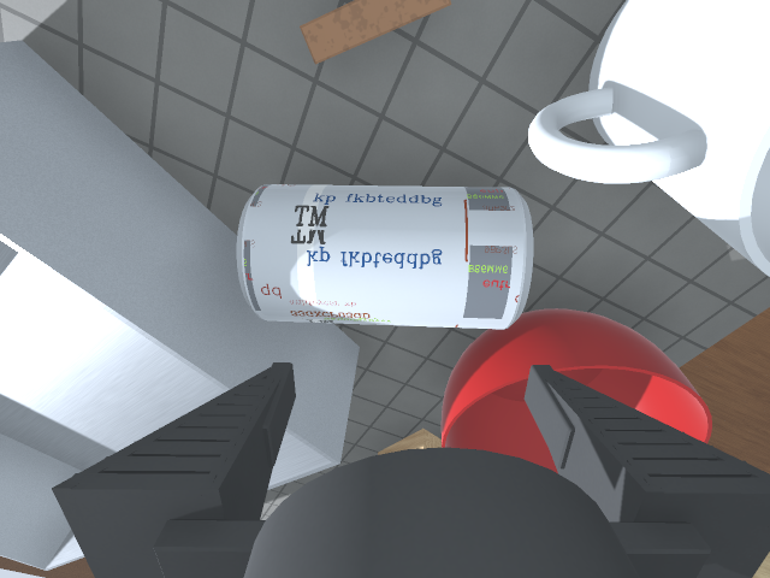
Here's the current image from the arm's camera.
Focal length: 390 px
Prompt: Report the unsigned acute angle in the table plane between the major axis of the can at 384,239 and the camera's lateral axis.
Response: 1°

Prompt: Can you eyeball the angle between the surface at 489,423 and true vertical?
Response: 30°

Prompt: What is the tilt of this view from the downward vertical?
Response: 37°

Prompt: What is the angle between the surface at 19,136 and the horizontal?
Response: 90°

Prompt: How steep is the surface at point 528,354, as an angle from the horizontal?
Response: 87°

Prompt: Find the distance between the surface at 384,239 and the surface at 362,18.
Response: 82 mm

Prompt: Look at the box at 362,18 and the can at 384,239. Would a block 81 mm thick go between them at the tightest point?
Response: no

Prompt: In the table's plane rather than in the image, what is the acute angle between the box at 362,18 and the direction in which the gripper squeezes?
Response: 21°

